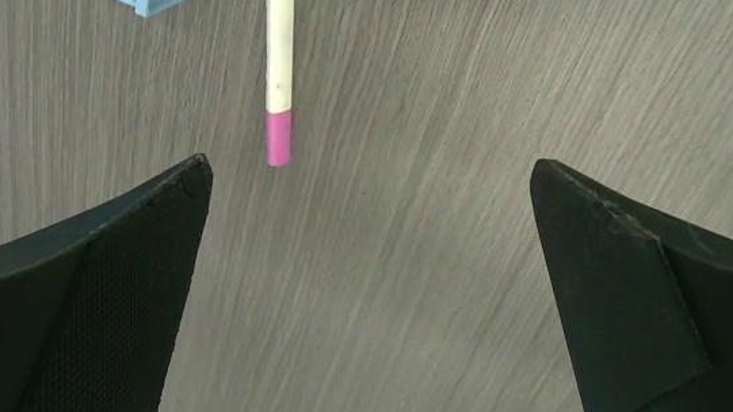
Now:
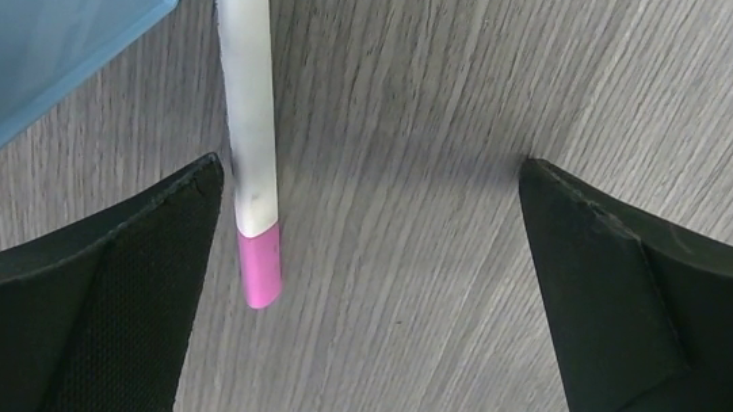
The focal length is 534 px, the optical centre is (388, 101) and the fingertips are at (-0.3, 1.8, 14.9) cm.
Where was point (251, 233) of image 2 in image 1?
[273, 110]
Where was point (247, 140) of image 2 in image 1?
[276, 43]
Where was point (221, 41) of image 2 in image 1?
out of view
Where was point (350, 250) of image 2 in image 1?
[334, 134]
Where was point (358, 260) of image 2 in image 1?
[339, 143]
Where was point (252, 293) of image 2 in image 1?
[271, 154]
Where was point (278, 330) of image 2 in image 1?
[287, 195]
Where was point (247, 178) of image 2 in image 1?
[274, 69]
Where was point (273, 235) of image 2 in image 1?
[287, 118]
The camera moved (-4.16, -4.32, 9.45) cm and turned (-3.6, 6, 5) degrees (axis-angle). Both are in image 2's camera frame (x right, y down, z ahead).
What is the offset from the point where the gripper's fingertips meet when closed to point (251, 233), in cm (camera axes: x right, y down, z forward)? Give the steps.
In image 1: (273, 110)
Lens distortion: small
With the camera's turn undone = (273, 110) rotated by (3.6, -6, -5) degrees = (213, 89)
Parallax in y = 89 − 233 = -144 px
Pixels from centre = 89 − 101 = -12 px
Depth = (focal length × move down − pixels from centre × move ahead) ÷ parallax = (534 × (-4.32) − (-12) × 9.45) ÷ (-144) = (-2306.88 − (-113.4)) ÷ (-144) = -2193.48 ÷ (-144) = 15.2 cm
Right of the camera = (x − centre x) × depth ÷ focal length = (251 − 388) × 15.2 ÷ 534 = -3.9 cm
Down from the camera = (y − centre y) × depth ÷ focal length = (233 − 101) × 15.2 ÷ 534 = 3.8 cm
Offset = (right, down, depth) − fingertips = (-3.9, 3.8, 15.2) − (-0.3, 1.8, 14.9) = (-3.6, 2.0, 0.3) cm
Would closing now pinch that exact spot? maybe
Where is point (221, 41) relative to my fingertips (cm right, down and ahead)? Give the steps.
In image 1: out of view, so can't triangulate
Estimated depth ≈ 13.2 cm
Right of the camera = (x − centre x) × depth ÷ focal length = (221 − 388) × 13.2 ÷ 534 = -4.1 cm
Down from the camera = (y − centre y) × depth ÷ focal length = (41 − 101) × 13.2 ÷ 534 = -1.5 cm
Offset = (right, down, depth) − fingertips = (-4.1, -1.5, 13.2) − (-0.3, 1.8, 14.9) = (-3.8, -3.3, -1.7) cm
Would closing now pinch that exact spot? no
